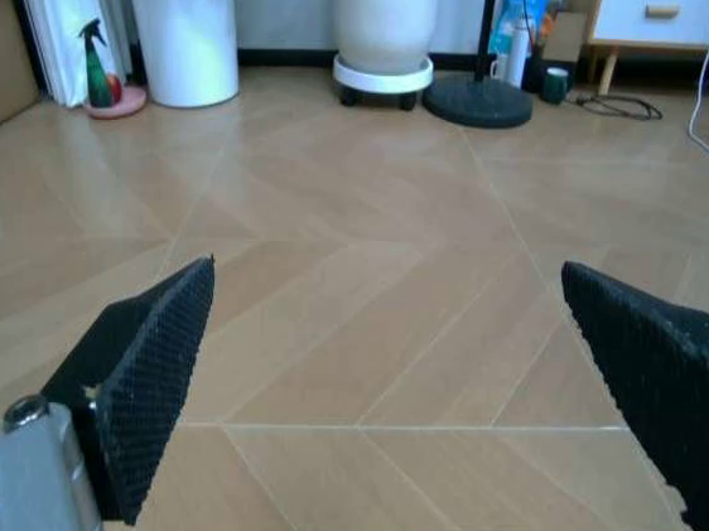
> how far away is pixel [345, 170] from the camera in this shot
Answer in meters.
1.224 m
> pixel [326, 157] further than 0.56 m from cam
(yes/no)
yes
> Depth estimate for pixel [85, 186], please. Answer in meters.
1.104 m
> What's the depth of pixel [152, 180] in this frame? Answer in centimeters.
114.1 cm
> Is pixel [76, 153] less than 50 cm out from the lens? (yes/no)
no
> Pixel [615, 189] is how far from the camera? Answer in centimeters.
119.6 cm
